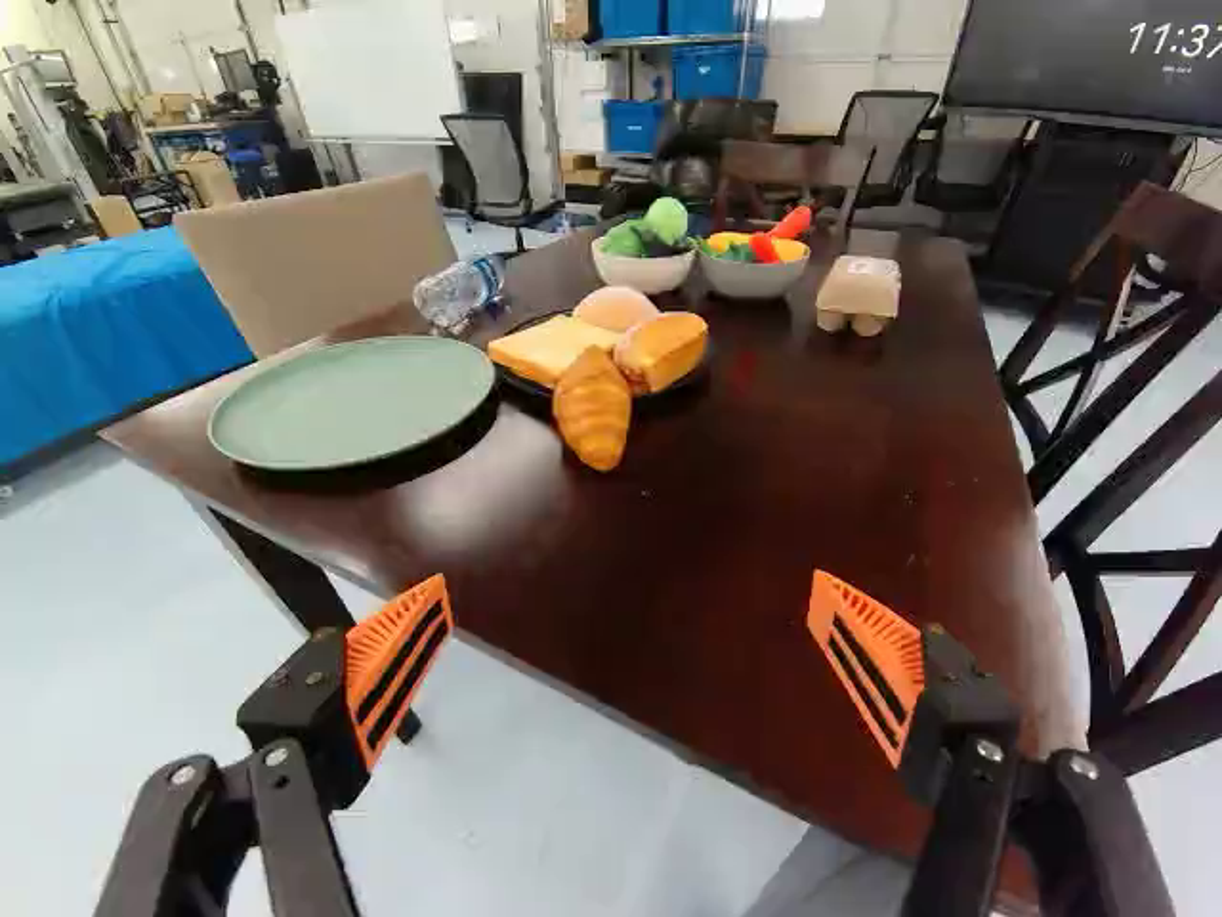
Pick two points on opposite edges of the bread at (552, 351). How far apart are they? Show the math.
Actual span ≈ 12.4 cm
Opposite edges: (507, 369), (610, 329)
Span in the image = √((610 - 507)² + (369 - 329)²) = 110 px
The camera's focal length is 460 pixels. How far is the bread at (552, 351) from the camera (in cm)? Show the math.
Distance from the camera = focal length × actual span / span in the image = 460 × 12.4 / 110 = 51.9 cm
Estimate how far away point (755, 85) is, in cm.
311.1
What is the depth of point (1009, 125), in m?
2.41
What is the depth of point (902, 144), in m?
2.48
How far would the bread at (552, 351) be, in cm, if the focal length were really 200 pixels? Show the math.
Distance from the camera = focal length × actual span / span in the image = 200 × 12.4 / 110 = 22.5 cm
